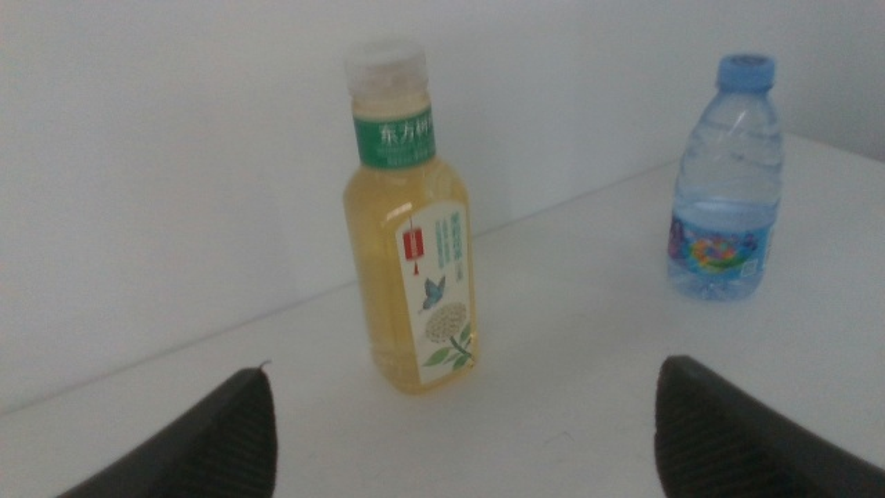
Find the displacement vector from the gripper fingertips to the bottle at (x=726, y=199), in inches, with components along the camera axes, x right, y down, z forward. (7.0, -2.5, 11.2)
